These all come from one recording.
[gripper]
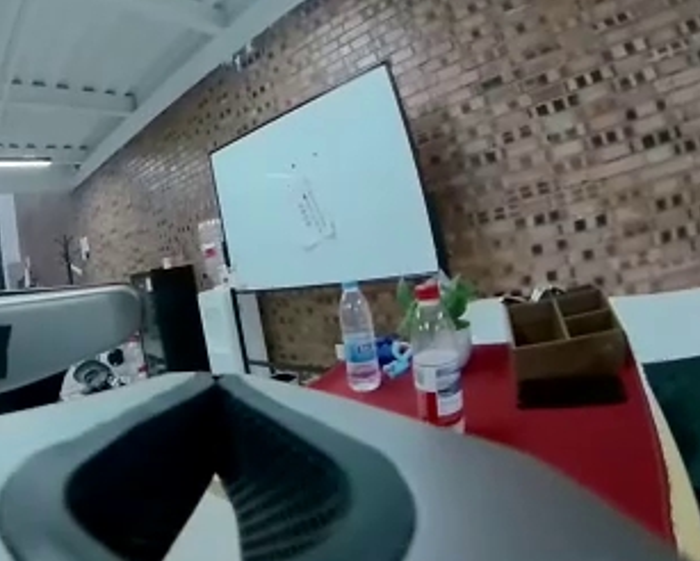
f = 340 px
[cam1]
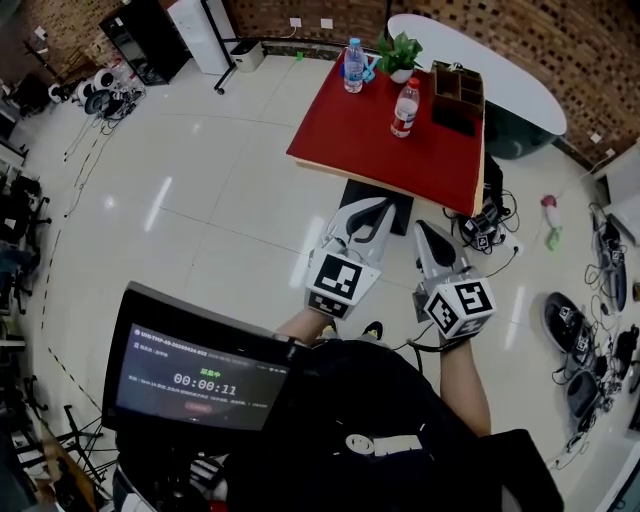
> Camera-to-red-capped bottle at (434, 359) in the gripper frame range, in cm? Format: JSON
{"result_cm": 50}
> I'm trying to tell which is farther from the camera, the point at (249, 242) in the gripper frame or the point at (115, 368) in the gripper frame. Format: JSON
{"result": "point at (115, 368) in the gripper frame"}
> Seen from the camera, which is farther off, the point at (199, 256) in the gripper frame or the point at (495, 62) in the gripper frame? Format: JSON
{"result": "point at (199, 256) in the gripper frame"}
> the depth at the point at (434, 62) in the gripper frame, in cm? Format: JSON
{"result_cm": 152}
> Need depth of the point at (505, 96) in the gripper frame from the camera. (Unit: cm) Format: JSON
{"result_cm": 144}
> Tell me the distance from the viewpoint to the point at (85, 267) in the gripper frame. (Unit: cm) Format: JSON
{"result_cm": 408}
